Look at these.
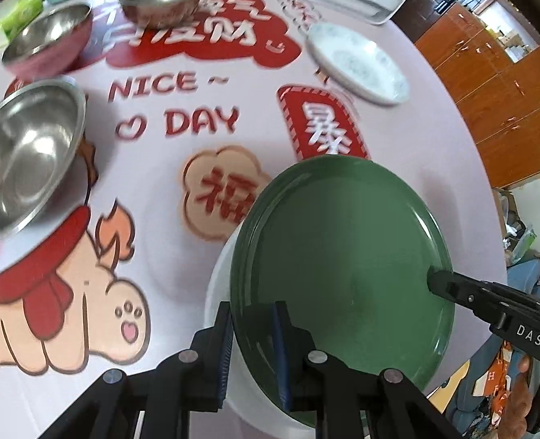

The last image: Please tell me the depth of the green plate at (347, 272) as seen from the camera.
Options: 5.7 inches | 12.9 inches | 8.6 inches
5.7 inches
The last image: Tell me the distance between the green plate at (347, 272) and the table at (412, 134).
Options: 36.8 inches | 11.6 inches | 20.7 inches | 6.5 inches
11.6 inches
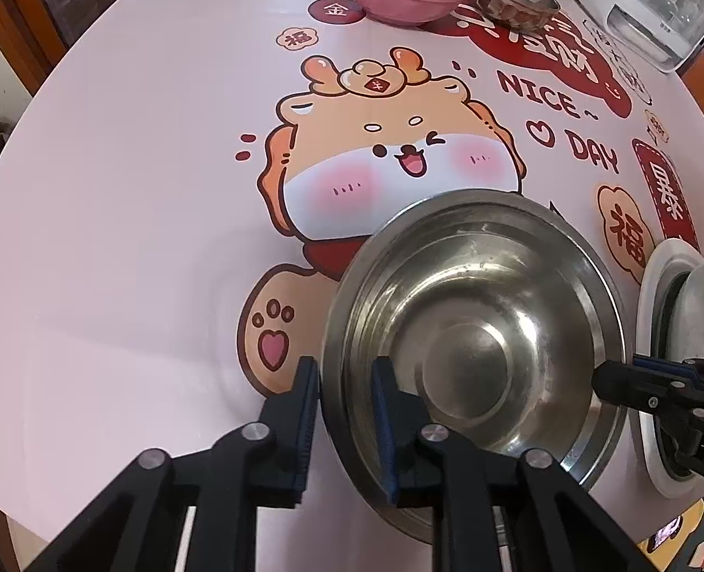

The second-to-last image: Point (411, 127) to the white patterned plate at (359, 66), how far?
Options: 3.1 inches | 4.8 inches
4.8 inches
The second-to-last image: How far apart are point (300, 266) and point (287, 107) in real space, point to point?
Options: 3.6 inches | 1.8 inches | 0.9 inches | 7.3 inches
7.3 inches
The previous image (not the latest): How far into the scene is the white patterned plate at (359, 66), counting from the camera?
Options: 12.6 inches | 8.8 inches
12.6 inches
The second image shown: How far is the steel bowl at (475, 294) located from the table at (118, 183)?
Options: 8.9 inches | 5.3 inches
8.9 inches
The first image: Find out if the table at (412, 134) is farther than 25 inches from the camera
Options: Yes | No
No
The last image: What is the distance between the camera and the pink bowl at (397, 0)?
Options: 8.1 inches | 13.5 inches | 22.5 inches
8.1 inches
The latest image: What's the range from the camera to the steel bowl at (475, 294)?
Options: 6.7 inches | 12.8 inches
6.7 inches
